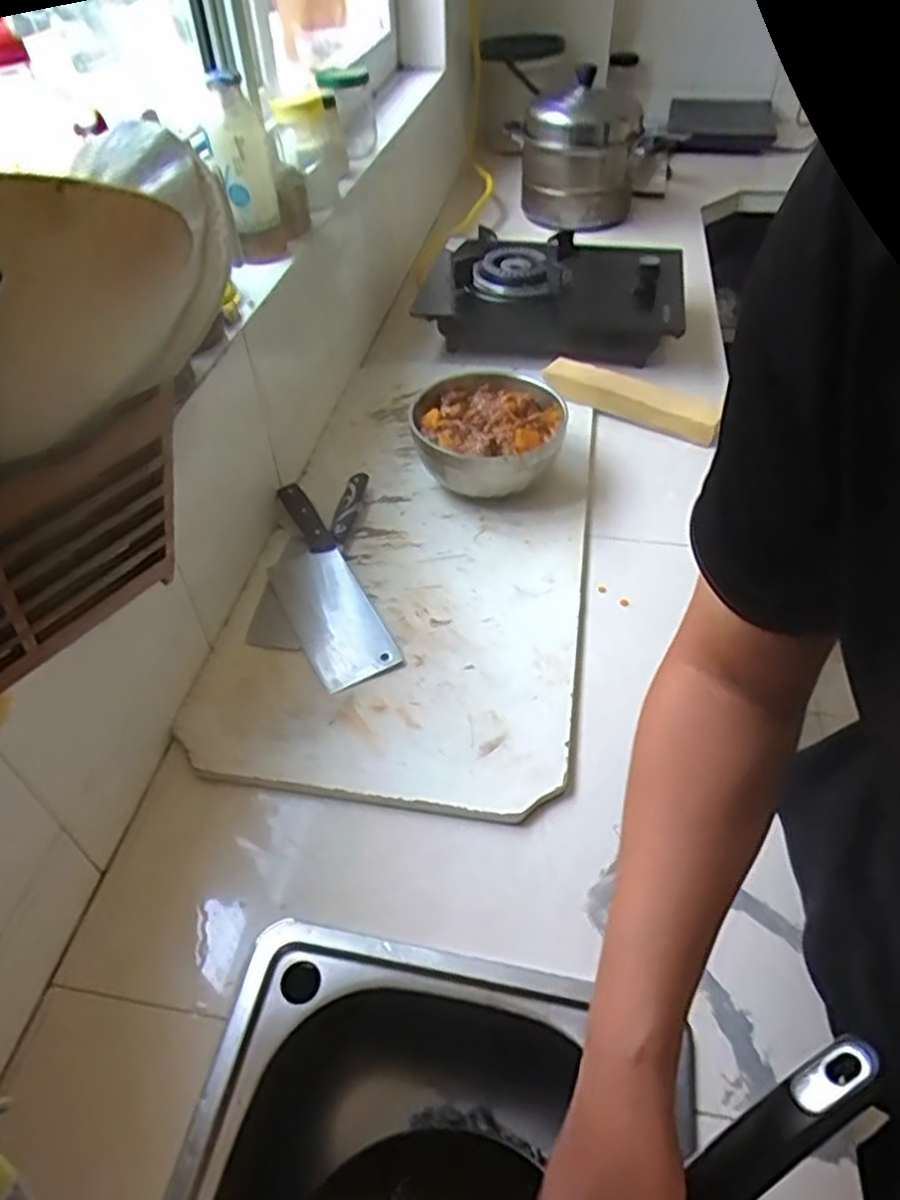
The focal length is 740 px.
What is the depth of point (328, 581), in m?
0.828
